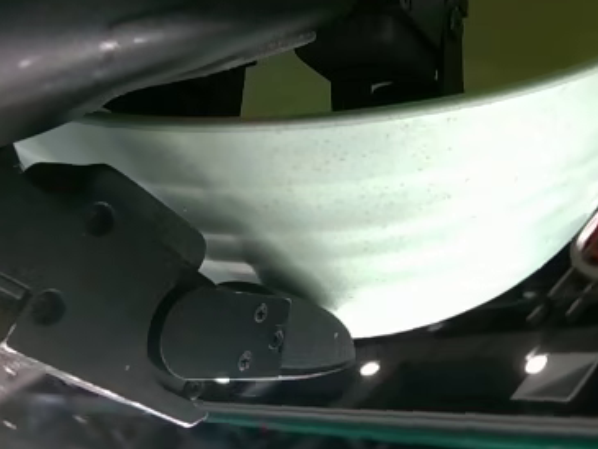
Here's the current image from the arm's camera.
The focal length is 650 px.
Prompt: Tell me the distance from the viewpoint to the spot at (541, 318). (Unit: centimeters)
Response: I'd say 431.6 centimeters.

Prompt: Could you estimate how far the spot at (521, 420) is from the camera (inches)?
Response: That's 132.9 inches.

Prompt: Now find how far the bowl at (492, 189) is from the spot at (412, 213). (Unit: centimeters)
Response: It's about 1.8 centimeters.

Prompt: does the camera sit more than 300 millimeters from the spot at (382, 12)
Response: No.

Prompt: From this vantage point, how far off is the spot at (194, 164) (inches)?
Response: Close to 5.3 inches.

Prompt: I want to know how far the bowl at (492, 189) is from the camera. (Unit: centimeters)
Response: Somewhere near 13.5 centimeters.

